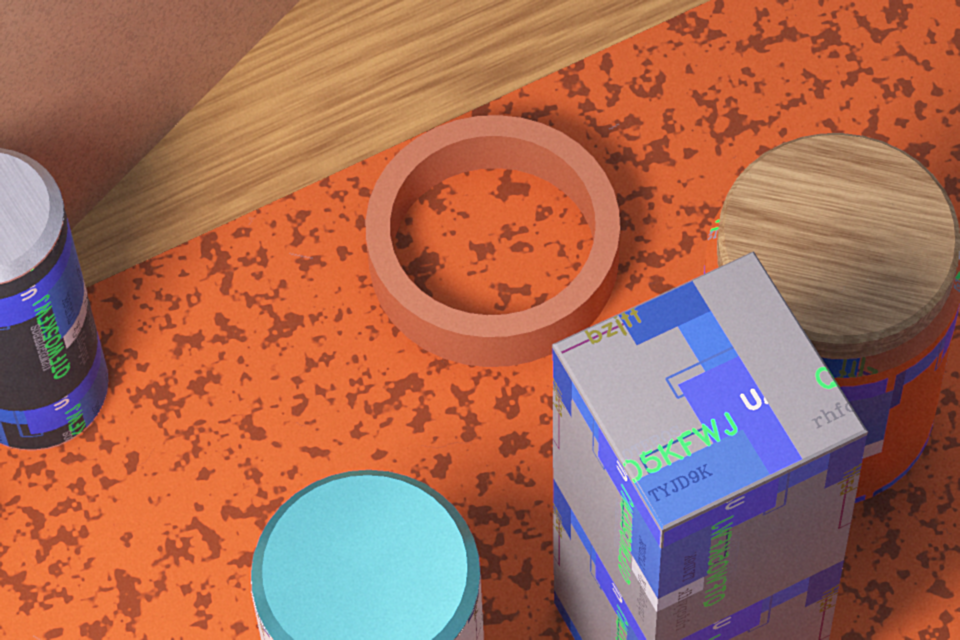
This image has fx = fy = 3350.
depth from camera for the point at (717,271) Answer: 102.1 cm
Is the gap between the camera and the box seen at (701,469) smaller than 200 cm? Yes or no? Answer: yes
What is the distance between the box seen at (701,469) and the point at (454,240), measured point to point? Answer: 28.8 cm
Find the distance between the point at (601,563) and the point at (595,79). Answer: 26.9 cm
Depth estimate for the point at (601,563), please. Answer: 108.2 cm
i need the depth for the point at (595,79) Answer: 129.0 cm
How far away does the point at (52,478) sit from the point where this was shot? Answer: 121.5 cm
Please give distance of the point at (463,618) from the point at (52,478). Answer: 21.2 cm
